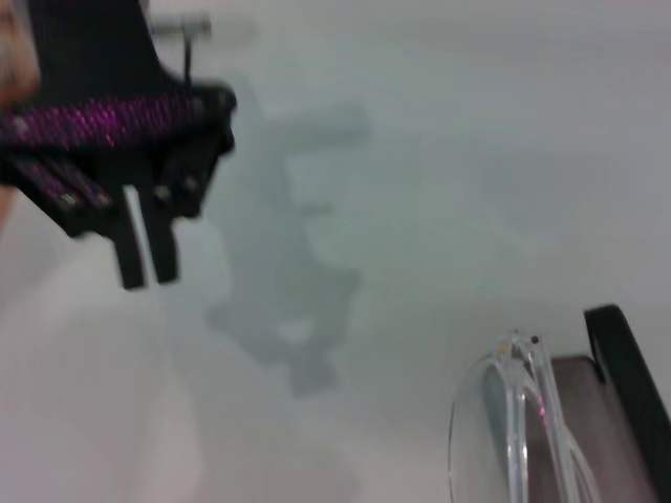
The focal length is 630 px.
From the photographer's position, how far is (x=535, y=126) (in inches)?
20.00

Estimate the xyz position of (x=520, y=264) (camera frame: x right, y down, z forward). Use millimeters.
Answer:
(119, 8, 424)

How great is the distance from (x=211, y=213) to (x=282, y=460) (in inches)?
6.97

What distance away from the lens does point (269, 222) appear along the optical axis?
0.43m

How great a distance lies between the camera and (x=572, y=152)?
492 millimetres

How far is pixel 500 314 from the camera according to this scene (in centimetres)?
40.0

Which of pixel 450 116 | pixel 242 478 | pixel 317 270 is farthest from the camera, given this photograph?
pixel 450 116

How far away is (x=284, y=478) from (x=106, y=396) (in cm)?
10.9

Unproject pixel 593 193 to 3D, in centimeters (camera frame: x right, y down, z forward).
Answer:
(18.4, -4.4, 46.8)

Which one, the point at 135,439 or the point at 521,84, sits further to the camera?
the point at 521,84

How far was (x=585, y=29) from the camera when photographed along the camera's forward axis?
58.6 centimetres

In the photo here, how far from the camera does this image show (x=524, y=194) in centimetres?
46.2

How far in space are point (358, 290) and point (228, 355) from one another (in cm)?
9.1

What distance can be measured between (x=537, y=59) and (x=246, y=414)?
0.40 metres

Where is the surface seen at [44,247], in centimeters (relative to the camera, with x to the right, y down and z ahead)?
(-19.0, -0.3, 40.9)

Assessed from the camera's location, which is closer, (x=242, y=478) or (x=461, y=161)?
(x=242, y=478)

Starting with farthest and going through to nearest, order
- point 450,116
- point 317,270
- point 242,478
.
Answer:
point 450,116 > point 317,270 > point 242,478

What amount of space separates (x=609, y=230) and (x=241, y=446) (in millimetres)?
288

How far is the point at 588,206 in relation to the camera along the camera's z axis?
18.09 inches

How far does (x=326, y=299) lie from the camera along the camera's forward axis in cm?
39.9

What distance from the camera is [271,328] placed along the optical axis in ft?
1.26

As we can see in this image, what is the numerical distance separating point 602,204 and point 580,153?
5.2cm
